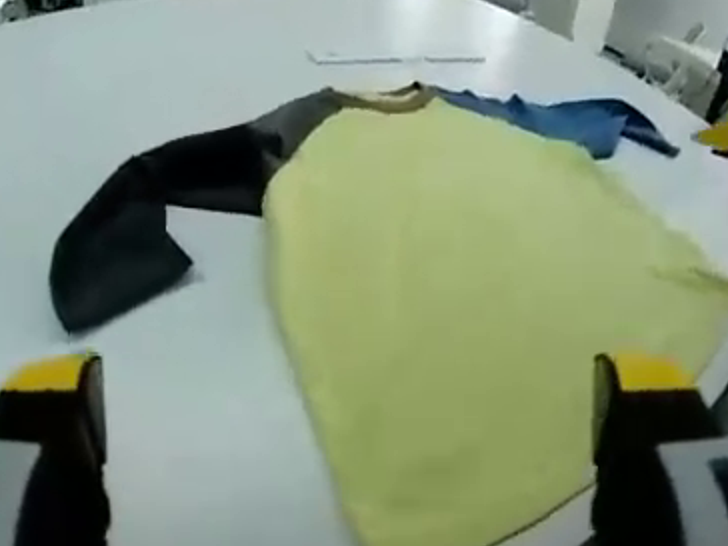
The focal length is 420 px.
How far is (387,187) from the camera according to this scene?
0.33m

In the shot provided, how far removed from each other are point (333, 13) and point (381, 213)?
2.140 feet

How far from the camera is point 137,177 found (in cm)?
25.8

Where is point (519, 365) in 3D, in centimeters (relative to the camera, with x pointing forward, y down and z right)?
(23.3, 5.7, 9.0)

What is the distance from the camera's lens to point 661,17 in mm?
3389

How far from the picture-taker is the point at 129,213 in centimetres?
24.0

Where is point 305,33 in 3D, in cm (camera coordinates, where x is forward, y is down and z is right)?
(62.1, -39.9, -9.8)

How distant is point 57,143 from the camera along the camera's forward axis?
0.33m

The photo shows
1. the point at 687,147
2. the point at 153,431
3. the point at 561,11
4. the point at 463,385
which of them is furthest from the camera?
the point at 561,11

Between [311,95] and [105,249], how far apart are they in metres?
0.28

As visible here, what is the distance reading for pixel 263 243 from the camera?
0.28 metres

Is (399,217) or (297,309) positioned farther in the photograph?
(399,217)

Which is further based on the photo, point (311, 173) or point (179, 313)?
point (311, 173)

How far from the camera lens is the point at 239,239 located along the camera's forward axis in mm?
279

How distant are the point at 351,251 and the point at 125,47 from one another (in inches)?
22.01

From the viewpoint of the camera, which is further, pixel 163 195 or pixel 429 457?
pixel 163 195

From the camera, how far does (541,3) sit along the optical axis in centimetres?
300.9

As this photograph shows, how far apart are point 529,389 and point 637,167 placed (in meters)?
0.37

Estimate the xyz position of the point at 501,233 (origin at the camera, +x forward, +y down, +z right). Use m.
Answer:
(0.311, -0.028, 0.105)

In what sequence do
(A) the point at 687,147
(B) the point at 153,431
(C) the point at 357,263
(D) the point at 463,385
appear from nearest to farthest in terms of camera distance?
(B) the point at 153,431
(D) the point at 463,385
(C) the point at 357,263
(A) the point at 687,147

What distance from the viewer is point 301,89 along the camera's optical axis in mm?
458

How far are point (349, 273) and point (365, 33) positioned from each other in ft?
1.86

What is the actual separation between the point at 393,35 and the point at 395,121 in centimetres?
36.5
